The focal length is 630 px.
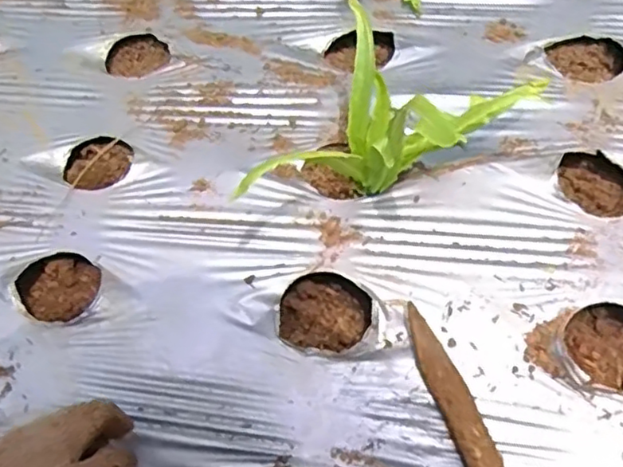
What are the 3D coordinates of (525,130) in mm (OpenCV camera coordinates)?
(219, -108, 669)

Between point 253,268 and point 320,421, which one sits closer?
point 320,421

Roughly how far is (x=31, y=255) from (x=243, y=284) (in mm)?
212

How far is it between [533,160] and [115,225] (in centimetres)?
42.1

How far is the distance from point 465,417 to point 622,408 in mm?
125

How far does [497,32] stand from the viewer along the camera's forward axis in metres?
0.747

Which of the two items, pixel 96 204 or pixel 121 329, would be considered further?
pixel 96 204

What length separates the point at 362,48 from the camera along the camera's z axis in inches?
22.12

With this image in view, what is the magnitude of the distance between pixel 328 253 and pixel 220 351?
13.6 cm

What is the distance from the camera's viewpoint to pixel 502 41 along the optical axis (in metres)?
0.742

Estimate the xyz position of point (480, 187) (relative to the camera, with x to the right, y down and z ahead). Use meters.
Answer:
(0.164, -0.046, 0.636)

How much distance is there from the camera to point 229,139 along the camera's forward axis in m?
0.671

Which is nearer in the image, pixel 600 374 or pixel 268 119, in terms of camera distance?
pixel 600 374

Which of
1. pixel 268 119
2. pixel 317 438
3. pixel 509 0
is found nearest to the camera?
pixel 317 438

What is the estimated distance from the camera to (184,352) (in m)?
0.557

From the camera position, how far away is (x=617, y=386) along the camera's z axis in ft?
1.799

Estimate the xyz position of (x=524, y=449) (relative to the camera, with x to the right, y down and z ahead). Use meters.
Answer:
(0.165, 0.168, 0.528)

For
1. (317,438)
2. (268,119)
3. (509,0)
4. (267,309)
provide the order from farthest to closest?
(509,0) → (268,119) → (267,309) → (317,438)

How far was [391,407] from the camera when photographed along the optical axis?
0.538m

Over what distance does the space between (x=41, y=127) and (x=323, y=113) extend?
0.315m

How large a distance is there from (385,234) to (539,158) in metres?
0.173

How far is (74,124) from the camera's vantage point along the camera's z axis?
0.683 metres

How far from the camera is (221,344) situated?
1.839 feet
